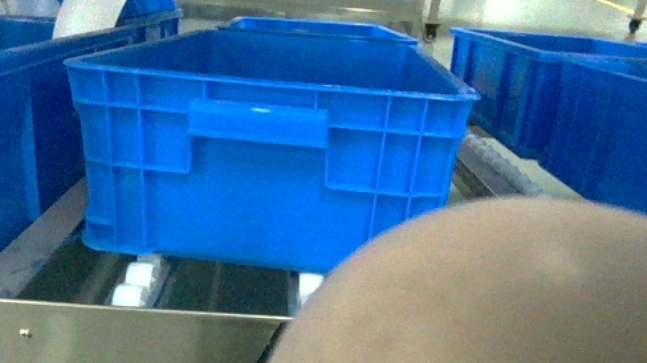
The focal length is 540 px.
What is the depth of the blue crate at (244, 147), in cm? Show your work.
True size ≈ 29.2 cm
Edge pixels: (84, 136), (454, 163)
Apparent size = √((454 - 84)² + (163 - 136)²) = 371 px
Distance = focal length · true size / apparent size = 540 · 29.2 / 371 = 42.5 cm
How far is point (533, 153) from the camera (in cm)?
80.6
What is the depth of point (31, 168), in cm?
46.2
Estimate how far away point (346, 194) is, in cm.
42.5
